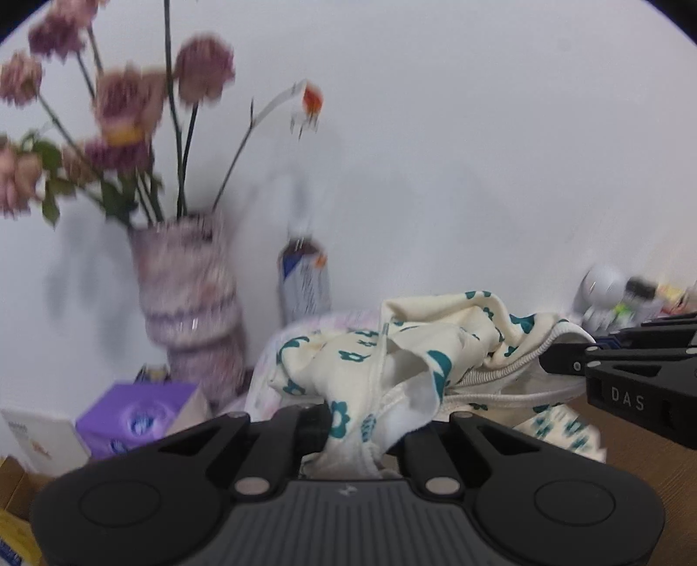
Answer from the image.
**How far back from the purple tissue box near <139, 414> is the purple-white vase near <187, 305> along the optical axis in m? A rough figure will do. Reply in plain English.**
Approximately 0.07 m.

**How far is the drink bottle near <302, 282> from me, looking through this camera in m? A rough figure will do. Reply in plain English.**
That's 0.39 m.

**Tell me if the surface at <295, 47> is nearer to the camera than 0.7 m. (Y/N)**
Y

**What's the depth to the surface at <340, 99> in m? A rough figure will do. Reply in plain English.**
The surface at <340, 99> sits about 0.37 m away.

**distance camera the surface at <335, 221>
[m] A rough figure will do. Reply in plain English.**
The depth is 0.44 m.

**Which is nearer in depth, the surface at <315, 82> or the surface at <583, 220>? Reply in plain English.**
The nearer one is the surface at <315, 82>.

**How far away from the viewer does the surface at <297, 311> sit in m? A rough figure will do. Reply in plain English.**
About 0.40 m from the camera.

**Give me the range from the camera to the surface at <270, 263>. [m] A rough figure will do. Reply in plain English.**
The depth is 0.45 m.

